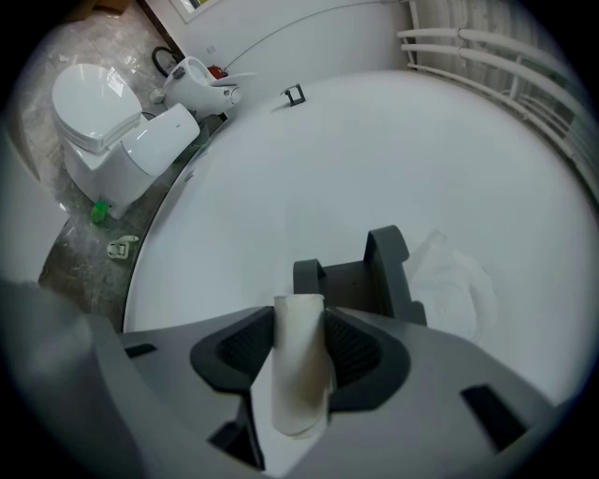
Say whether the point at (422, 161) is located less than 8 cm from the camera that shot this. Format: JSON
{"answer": false}
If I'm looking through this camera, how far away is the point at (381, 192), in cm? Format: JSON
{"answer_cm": 19.9}
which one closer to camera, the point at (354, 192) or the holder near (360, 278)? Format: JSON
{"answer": "holder near (360, 278)"}
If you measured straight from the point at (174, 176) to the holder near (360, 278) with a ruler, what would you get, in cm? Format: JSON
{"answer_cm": 138.9}
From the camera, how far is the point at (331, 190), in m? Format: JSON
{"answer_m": 0.236}
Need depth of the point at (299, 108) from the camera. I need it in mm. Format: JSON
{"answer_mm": 583}
